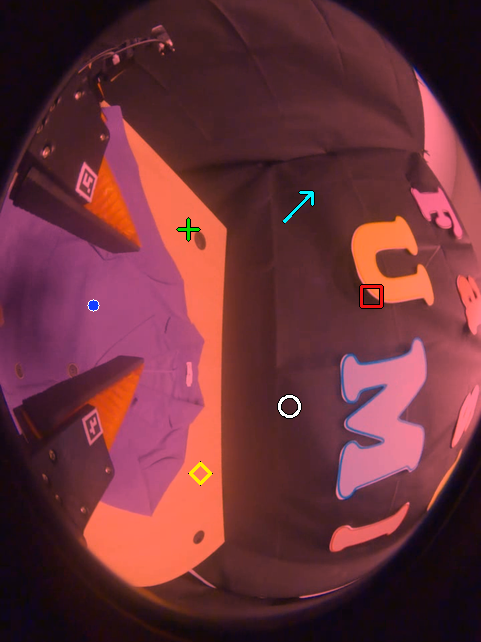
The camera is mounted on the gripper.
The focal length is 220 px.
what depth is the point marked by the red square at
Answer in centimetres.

46.2

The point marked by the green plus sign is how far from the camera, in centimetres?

50.3

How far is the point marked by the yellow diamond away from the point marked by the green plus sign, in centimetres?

62.7

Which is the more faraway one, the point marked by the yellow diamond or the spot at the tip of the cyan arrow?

spot at the tip of the cyan arrow

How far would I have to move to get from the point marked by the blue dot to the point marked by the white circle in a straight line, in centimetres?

50.0

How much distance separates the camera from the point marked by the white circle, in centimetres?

48.2

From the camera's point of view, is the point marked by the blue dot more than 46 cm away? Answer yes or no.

No

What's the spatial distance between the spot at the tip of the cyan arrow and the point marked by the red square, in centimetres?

41.9

